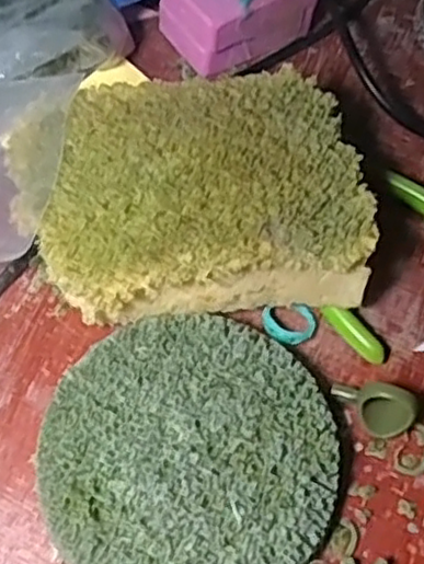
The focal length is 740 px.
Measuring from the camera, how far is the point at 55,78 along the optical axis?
350 millimetres

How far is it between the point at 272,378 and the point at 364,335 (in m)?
0.049

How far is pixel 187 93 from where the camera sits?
29.8 cm

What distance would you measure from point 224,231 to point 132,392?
0.219 ft

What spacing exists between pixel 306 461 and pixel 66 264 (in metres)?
0.113

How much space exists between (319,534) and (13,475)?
0.111 meters

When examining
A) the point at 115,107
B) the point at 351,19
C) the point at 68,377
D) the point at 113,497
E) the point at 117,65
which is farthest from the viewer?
the point at 351,19

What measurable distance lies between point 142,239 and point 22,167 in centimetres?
6.7

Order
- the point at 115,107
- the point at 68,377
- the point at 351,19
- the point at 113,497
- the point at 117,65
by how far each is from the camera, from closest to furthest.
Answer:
the point at 113,497 → the point at 68,377 → the point at 115,107 → the point at 117,65 → the point at 351,19

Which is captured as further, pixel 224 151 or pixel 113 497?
pixel 224 151

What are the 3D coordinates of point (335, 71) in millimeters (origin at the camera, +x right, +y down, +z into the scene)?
(63, -108, 381)

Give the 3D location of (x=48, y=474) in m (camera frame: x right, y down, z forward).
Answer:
(-0.056, 0.066, 0.250)

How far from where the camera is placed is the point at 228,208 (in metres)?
0.273

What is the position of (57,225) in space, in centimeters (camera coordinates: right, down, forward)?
(-5.9, -2.2, 27.9)

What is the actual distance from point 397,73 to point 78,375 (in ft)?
0.761

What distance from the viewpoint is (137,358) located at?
0.269 m

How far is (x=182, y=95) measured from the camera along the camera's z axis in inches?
11.73

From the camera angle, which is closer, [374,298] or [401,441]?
[401,441]

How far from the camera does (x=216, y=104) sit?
29.5 centimetres

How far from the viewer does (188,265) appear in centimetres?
26.5

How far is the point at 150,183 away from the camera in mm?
279

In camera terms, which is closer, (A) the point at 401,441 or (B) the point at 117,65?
(A) the point at 401,441

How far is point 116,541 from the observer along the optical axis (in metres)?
0.239
